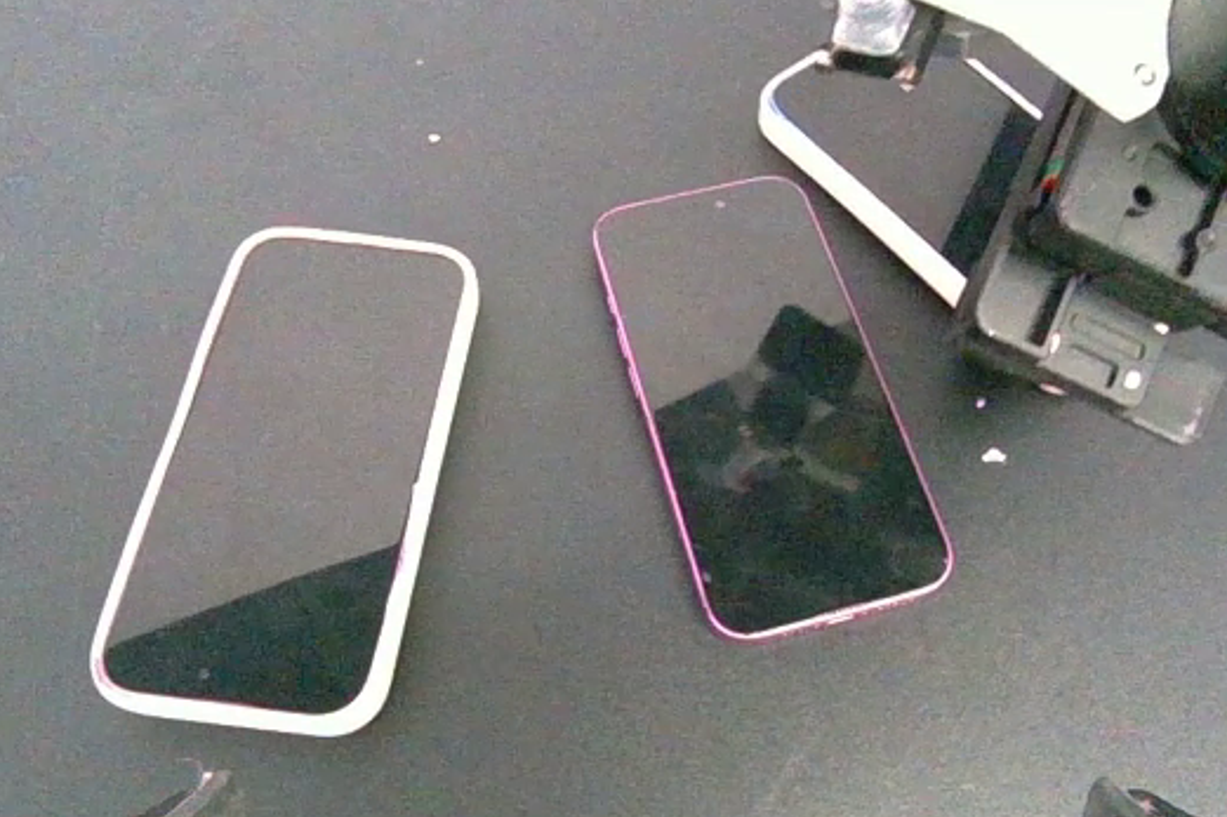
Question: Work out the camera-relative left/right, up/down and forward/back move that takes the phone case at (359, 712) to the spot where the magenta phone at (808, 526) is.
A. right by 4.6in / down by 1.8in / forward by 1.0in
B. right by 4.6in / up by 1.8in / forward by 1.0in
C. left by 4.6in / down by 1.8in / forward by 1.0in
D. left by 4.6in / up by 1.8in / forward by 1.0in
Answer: B

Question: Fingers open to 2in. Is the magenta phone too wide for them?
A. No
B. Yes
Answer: B

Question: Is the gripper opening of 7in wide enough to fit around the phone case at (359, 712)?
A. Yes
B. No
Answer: A

